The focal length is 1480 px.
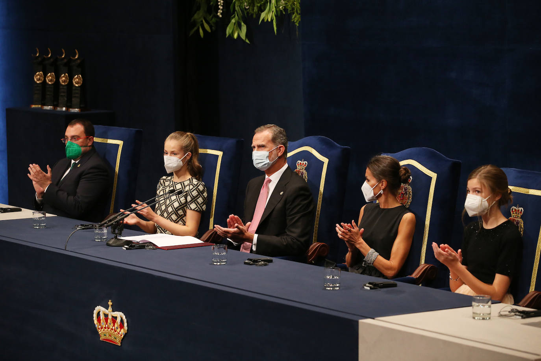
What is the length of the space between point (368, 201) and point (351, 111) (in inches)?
67.9

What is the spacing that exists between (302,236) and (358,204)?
1643mm

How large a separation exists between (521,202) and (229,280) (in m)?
1.35

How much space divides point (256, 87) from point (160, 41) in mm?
938

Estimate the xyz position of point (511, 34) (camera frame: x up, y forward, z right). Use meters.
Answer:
(0.68, 6.87, 1.11)

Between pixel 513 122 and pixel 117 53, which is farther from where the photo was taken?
pixel 117 53

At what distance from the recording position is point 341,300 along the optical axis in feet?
14.6

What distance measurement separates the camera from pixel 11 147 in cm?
1166

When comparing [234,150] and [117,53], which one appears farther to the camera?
[117,53]

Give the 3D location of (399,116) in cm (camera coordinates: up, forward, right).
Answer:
(34, 786, 68)

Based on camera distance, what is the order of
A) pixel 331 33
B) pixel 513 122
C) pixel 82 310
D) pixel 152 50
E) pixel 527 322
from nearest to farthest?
pixel 527 322
pixel 82 310
pixel 513 122
pixel 331 33
pixel 152 50

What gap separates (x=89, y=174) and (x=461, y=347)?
199 inches

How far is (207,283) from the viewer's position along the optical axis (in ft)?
15.8

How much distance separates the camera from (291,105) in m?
11.9

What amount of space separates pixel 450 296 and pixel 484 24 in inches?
110

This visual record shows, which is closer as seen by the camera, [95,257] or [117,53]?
[95,257]

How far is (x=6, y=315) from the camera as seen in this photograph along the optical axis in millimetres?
6250

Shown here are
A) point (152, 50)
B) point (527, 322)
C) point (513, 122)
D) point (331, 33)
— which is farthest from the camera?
point (152, 50)

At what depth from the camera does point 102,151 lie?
8812 millimetres

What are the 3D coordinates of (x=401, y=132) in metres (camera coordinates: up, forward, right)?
(0.26, 7.86, 0.69)

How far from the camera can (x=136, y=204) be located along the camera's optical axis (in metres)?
6.90

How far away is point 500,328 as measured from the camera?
390 cm

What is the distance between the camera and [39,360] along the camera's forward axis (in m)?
5.93
